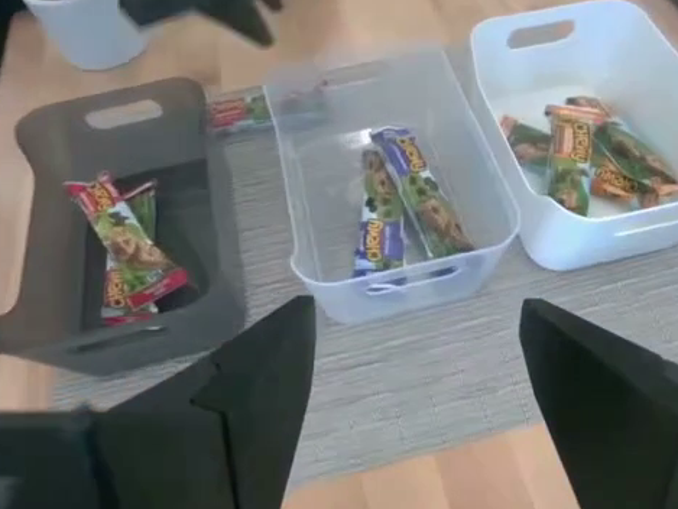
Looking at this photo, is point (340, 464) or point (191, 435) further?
point (340, 464)

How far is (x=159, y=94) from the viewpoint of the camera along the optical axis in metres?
0.370

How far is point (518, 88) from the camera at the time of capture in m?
0.416

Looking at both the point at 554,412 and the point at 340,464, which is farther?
the point at 340,464

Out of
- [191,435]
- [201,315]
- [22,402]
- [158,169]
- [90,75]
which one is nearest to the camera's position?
[191,435]

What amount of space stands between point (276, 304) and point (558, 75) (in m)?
0.318

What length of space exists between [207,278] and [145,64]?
0.914 feet

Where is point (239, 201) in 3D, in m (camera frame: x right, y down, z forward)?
(-0.082, -0.044, 0.401)

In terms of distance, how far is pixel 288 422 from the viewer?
9.4cm

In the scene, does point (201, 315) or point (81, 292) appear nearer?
point (201, 315)

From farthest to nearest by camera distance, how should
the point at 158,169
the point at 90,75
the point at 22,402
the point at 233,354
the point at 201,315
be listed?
the point at 90,75
the point at 158,169
the point at 22,402
the point at 201,315
the point at 233,354

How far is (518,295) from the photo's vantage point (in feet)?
1.087

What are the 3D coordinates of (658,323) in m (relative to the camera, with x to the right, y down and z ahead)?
(0.219, 0.047, 0.307)

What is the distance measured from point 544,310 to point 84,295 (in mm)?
357

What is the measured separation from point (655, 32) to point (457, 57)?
17.6 cm

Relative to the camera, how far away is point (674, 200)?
0.334 meters

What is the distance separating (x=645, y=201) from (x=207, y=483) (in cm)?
38.6

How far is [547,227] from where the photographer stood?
0.303 metres

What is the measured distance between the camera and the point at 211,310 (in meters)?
0.287

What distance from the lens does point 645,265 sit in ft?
1.075

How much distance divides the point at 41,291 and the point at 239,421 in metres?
0.321

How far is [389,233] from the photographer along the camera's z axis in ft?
1.134

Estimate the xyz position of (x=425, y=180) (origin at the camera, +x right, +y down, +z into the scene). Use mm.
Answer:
(66, -56, 353)
